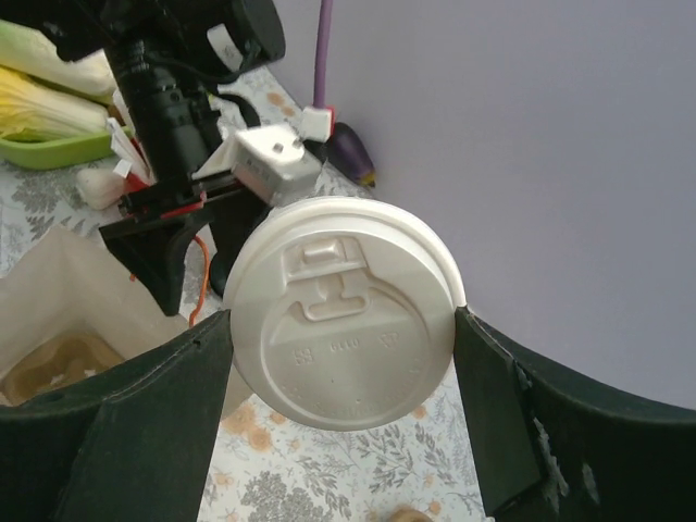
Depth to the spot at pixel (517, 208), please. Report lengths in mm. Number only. 712
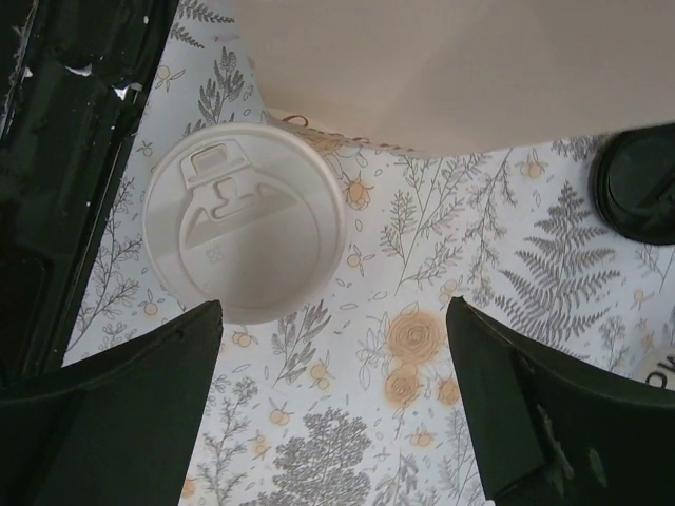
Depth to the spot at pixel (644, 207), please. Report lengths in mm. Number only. 302
